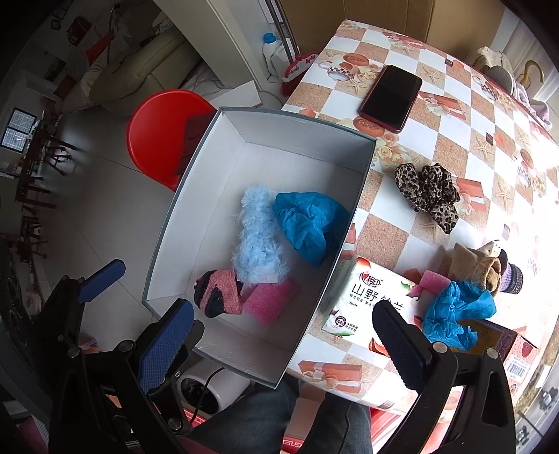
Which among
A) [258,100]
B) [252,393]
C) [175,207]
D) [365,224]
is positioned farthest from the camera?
[258,100]

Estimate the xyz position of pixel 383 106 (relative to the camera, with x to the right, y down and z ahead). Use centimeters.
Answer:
(16.6, -21.5, 27.3)

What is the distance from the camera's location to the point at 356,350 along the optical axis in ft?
0.860

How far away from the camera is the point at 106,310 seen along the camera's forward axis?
1169mm

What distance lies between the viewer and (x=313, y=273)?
284 millimetres

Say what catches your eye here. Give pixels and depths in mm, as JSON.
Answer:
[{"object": "blue crumpled cloth", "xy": [458, 314], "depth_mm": 155}]

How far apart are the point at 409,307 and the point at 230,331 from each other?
9.37 inches

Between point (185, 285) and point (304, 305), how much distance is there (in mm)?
194

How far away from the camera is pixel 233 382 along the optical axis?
73.1 centimetres

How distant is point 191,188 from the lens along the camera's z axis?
258mm

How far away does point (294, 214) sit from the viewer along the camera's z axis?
8.74 inches

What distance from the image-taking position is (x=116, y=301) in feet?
3.734

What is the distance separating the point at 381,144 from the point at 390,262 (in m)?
0.177

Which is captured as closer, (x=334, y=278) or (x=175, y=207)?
(x=175, y=207)

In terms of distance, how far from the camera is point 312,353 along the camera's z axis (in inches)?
10.80

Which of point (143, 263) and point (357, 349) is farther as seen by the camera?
point (143, 263)

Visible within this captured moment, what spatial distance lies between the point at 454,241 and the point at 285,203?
0.254m

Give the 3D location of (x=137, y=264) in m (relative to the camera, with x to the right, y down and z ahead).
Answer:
(-0.872, 0.157, 1.093)
